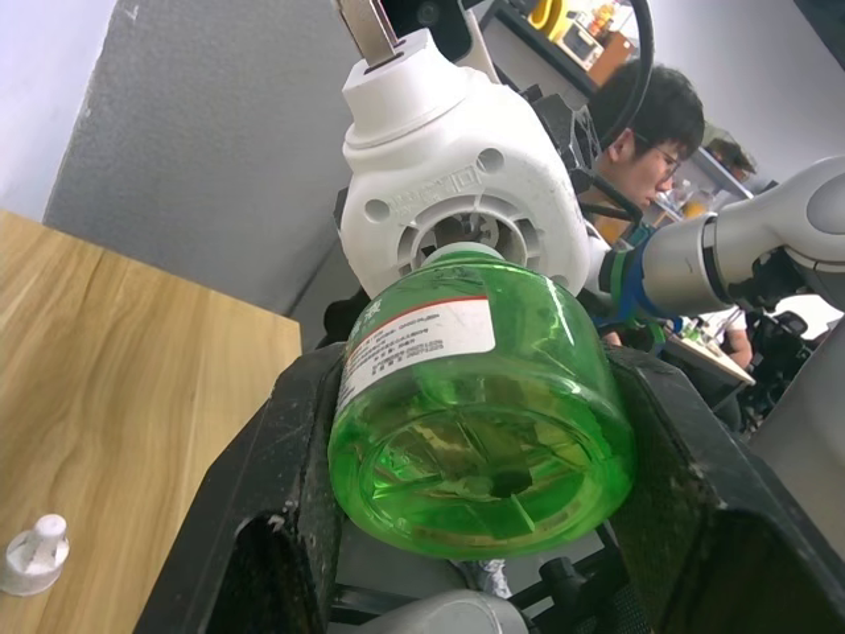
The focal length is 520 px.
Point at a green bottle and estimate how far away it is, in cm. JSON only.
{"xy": [482, 441], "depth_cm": 6.8}
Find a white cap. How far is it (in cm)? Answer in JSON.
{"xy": [36, 554], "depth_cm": 24.9}
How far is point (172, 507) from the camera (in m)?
0.333
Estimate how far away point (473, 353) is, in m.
0.065
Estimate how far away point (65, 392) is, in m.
0.353
